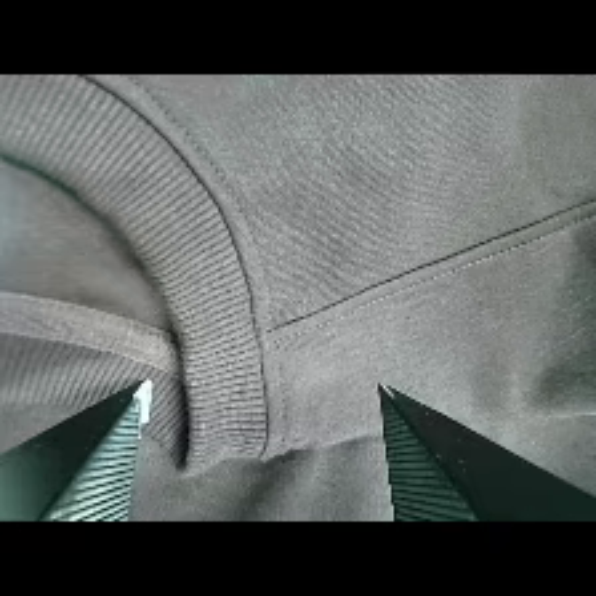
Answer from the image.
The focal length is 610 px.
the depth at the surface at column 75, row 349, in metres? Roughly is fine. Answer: 0.17 m or so.
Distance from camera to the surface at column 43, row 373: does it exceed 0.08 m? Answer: Yes
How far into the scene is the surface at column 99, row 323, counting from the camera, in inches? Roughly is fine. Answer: It's 7 in away.
